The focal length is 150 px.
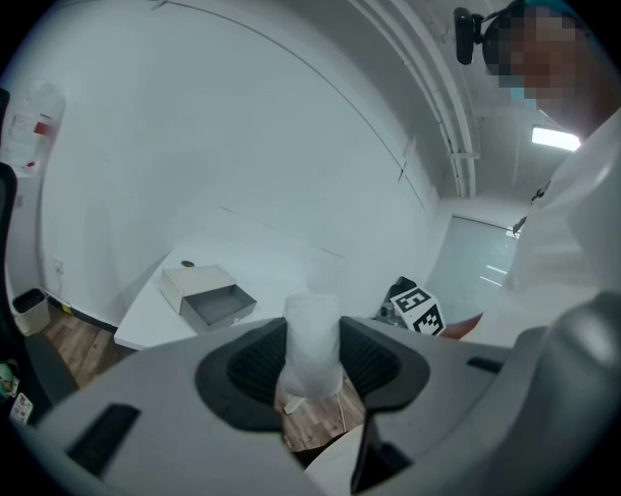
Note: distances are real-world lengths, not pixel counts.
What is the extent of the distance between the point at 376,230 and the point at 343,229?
0.443 meters

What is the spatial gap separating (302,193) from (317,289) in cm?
75.2

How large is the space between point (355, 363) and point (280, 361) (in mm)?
46

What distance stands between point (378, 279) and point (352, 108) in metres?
1.693

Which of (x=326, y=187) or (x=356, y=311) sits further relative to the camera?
(x=356, y=311)

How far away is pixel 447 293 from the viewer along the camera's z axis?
5.728 ft

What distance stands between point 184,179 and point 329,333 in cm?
82.6

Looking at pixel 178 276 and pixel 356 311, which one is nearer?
pixel 178 276

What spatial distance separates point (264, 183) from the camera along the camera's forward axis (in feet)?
2.465

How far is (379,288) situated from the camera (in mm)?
1796

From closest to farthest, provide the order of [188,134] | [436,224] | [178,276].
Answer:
1. [178,276]
2. [188,134]
3. [436,224]

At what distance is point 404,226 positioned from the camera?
1645 mm

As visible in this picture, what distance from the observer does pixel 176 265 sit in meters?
0.513

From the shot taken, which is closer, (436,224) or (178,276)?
(178,276)

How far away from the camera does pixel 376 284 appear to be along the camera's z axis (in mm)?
1710

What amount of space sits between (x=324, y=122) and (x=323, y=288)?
120.5cm

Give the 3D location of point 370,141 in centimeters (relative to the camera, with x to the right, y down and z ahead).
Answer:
(47.4, -84.3, 101.5)

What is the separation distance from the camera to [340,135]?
0.872m

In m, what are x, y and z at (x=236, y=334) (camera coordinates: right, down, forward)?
(-0.036, 0.043, 0.066)

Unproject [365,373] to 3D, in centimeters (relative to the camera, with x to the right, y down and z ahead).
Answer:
(2.8, 6.4, 6.3)

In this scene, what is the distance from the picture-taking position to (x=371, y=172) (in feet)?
3.667

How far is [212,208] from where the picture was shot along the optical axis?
0.657 m

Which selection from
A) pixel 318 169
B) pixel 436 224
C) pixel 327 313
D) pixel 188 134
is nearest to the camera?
pixel 327 313
